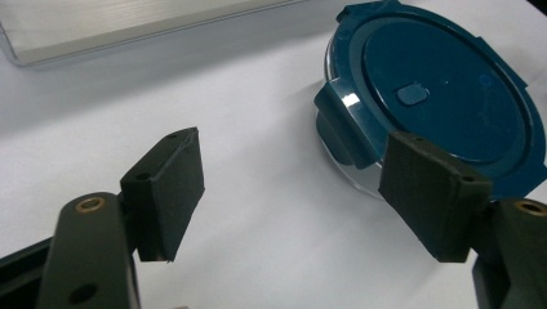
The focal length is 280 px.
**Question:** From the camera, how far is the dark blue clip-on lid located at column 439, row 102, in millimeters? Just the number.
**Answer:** 162

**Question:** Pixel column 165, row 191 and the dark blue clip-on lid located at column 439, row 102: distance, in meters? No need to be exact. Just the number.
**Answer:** 0.16

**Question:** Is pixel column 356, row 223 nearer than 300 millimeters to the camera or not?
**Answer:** yes

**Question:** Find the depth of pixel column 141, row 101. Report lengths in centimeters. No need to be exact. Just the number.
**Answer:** 19

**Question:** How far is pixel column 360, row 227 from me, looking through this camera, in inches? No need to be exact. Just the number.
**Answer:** 7

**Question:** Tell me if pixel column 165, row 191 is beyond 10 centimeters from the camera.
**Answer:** no

